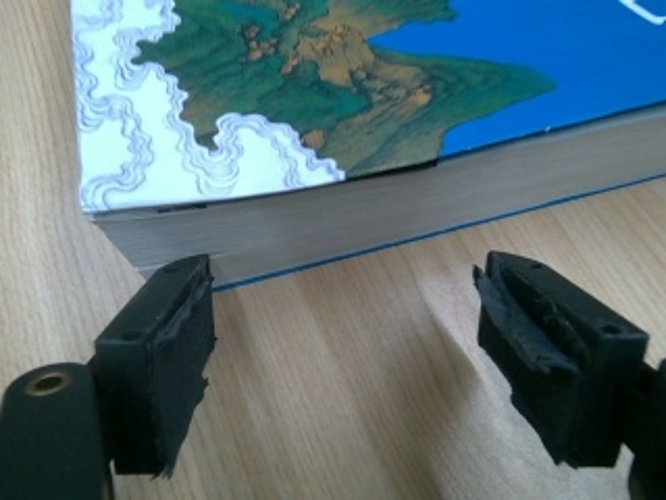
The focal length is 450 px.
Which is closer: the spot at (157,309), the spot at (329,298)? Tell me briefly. The spot at (157,309), by the look of it.
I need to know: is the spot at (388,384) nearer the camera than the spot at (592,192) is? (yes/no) yes
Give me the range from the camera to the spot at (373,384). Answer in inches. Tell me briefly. The depth is 4.2 in.
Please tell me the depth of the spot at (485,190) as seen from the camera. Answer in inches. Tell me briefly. Estimated at 4.4 in.
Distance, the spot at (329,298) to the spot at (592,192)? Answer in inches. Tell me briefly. They're about 3.3 in apart.
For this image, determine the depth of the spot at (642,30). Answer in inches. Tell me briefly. I'd say 4.6 in.
